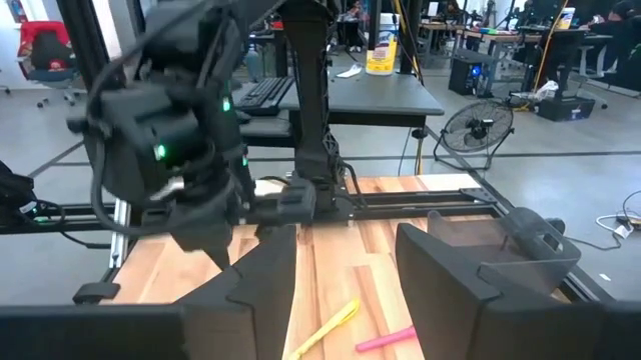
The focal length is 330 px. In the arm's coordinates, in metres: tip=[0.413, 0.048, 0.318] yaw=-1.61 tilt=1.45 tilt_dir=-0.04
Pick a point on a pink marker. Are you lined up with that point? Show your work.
Pink marker: at (373, 343)
Where the gripper would land if lowered vertically: below the picture
Gap right in the picture ≈ 0.065 m
Gap up in the picture ≈ 0.192 m
Picture right, in the arm's axes = (cos(yaw), sin(yaw)) = (cos(-1.61), sin(-1.61)) = (-0.039, -0.999)
Picture up, in the arm's axes = (-sin(yaw), cos(yaw)) = (0.999, -0.039)
Move = gap right × picture right + gap up × picture up = 0.065 × (-0.039, -0.999) + 0.192 × (0.999, -0.039) = (0.189, -0.072) m
Goal = tip + move = (0.413, 0.048) + (0.189, -0.072) = (0.602, -0.024) m
Distance to move = √(0.189² + (-0.072)²) = 0.202 m
Lined up (within 0.02 m)? 0.202 ≥ 0.02, so no
